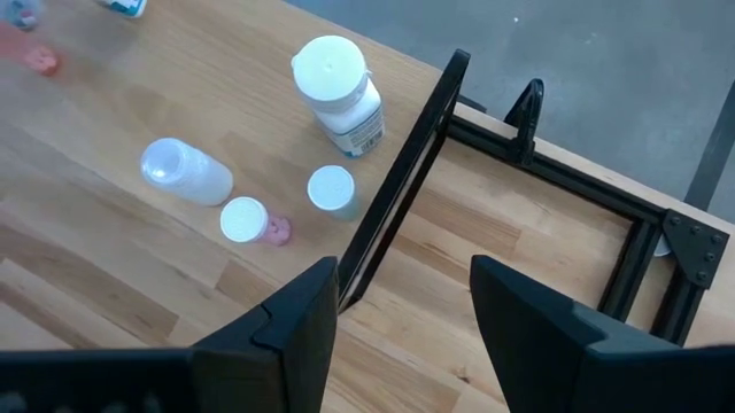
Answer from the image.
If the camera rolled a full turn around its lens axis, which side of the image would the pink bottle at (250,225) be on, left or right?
Left.
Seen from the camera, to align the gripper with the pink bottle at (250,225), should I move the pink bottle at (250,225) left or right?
Right.
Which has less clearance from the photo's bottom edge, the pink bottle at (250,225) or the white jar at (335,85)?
The pink bottle.
